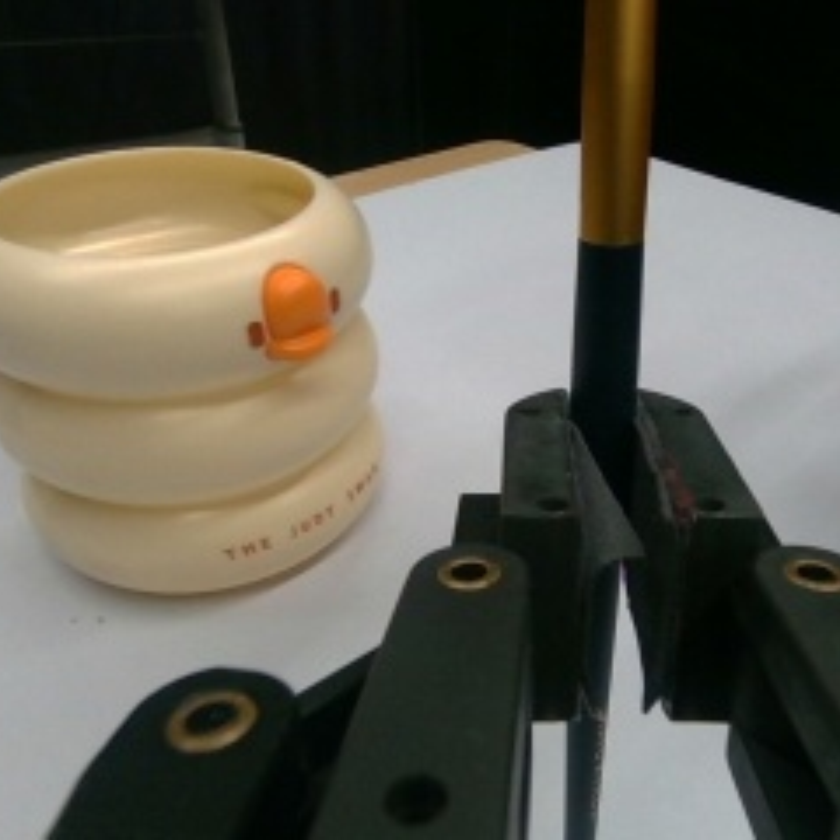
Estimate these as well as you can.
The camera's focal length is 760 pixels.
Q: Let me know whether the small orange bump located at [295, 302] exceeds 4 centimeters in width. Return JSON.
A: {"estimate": false}
